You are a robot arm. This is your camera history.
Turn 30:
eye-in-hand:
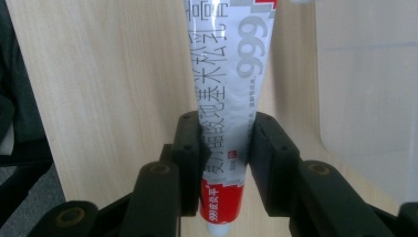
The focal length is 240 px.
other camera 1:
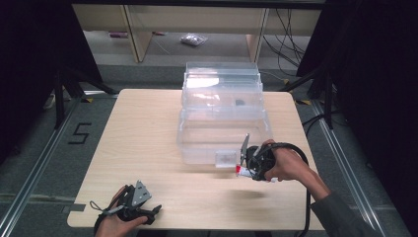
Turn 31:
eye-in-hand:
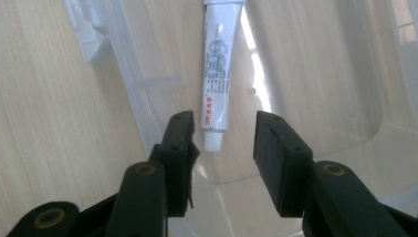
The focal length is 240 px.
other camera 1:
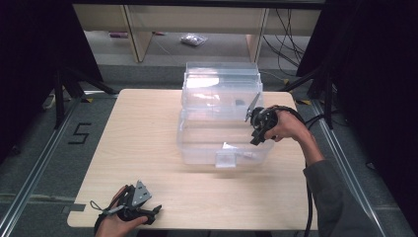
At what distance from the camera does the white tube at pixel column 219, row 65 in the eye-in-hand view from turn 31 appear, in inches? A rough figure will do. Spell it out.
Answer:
Eight inches.
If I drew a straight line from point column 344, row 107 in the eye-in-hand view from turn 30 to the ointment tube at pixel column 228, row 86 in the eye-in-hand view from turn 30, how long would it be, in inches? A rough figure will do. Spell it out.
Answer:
Seven inches.
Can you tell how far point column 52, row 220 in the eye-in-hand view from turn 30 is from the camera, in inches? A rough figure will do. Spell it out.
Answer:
Two inches.
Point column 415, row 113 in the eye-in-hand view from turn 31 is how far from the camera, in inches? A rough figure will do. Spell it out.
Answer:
Nine inches.
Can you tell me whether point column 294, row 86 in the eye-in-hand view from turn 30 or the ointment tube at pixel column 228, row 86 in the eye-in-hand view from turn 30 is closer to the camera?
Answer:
The ointment tube at pixel column 228, row 86 in the eye-in-hand view from turn 30.
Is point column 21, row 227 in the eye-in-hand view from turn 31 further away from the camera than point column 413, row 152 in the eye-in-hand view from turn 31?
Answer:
No.
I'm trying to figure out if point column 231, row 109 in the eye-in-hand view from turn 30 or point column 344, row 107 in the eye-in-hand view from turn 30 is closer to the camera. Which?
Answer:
Point column 231, row 109 in the eye-in-hand view from turn 30.
